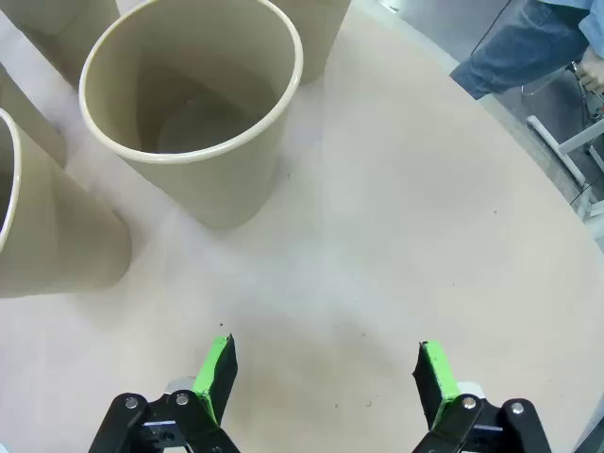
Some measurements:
estimated depth of the open cup near (189, 113) = 264 mm.
camera-to-spot at pixel (404, 18) distance = 1401 mm.
the spot at pixel (170, 411) camera depth = 84 mm.
the spot at pixel (553, 32) observed depth = 523 mm.
estimated depth of the spot at pixel (390, 343) = 253 mm.
depth at the spot at pixel (329, 424) = 237 mm.
spatial distance the open cup near (189, 113) to the spot at pixel (170, 411) = 245 mm.
